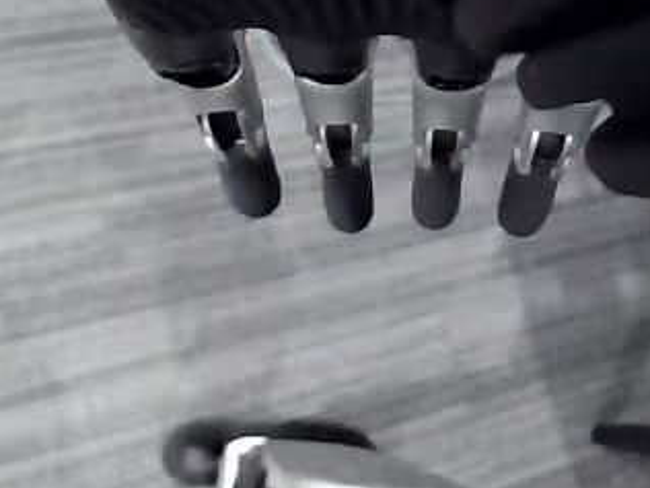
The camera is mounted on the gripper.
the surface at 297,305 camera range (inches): 23
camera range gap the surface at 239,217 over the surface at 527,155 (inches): 17
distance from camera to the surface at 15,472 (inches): 20
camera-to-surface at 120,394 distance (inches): 21
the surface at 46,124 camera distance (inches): 23
